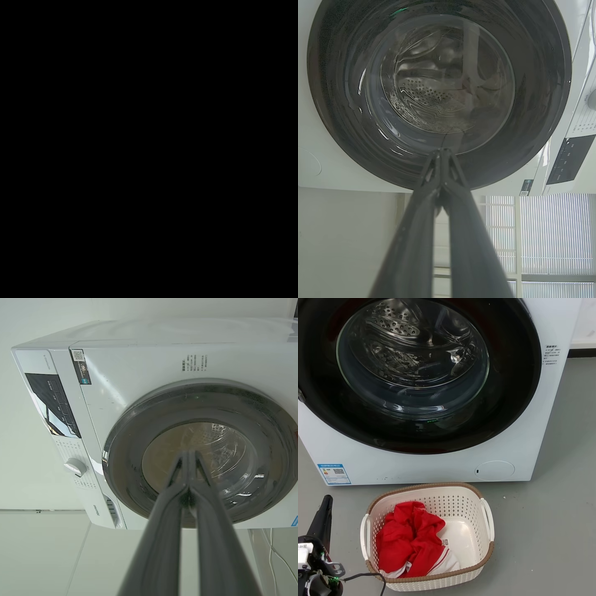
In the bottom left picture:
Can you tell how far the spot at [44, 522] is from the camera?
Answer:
163.6 cm.
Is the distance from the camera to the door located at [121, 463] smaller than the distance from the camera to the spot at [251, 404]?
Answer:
Nope.
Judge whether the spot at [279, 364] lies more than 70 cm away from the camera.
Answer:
Nope.
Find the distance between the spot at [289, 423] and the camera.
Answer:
37.7 cm.
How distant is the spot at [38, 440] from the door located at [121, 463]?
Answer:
98.1 cm.
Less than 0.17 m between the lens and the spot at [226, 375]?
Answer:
Nope.
